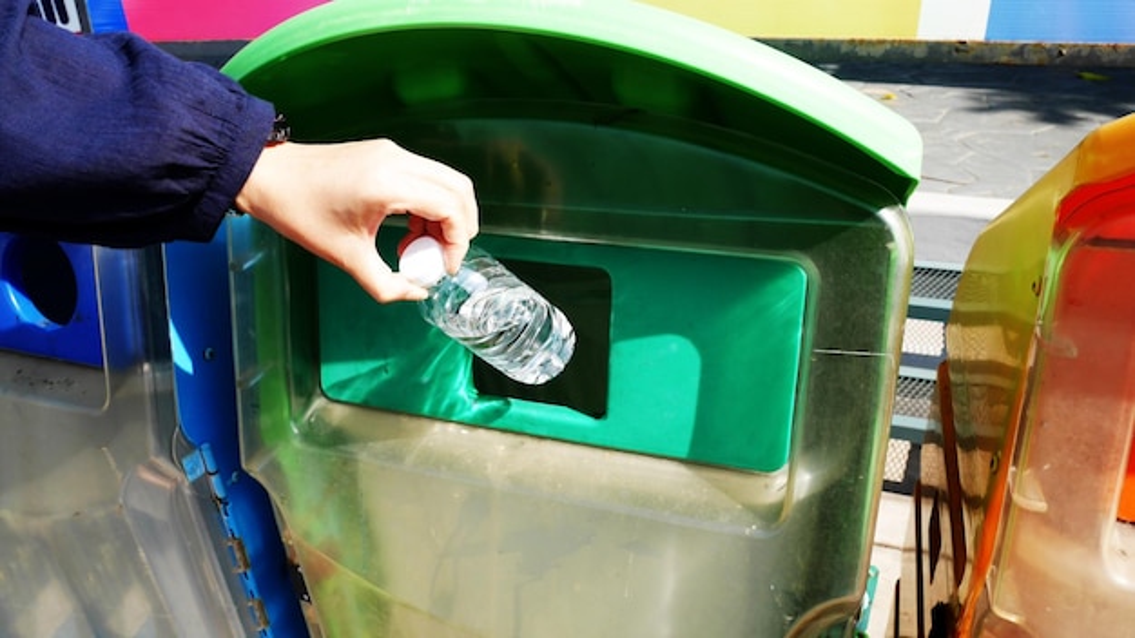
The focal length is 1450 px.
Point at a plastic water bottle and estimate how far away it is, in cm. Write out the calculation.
Pixel: (492, 312)
Endpoints: (403, 251), (566, 365)
Apparent span = √((566 - 403)² + (365 - 251)²) = 199 px
True span ≈ 12.5 cm
Depth = focal length × true span / apparent span = 1450 × 12.5 / 199 = 91.1 cm
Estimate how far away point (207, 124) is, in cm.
71.1
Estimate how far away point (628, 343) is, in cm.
83.1
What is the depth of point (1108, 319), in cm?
73.2
